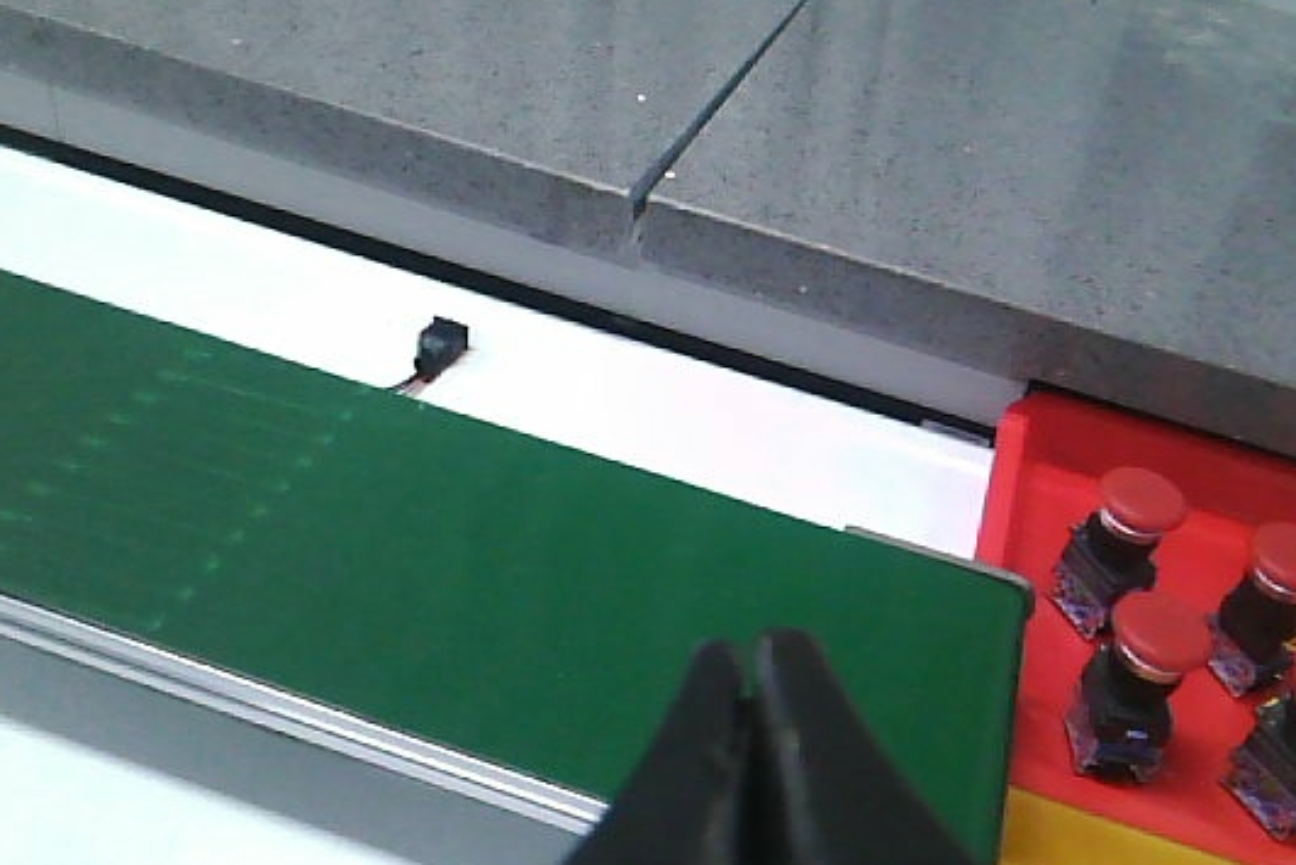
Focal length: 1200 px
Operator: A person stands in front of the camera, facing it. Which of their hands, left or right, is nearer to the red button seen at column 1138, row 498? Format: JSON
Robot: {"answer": "left"}
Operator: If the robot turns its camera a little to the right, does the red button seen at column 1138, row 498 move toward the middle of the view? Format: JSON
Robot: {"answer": "yes"}
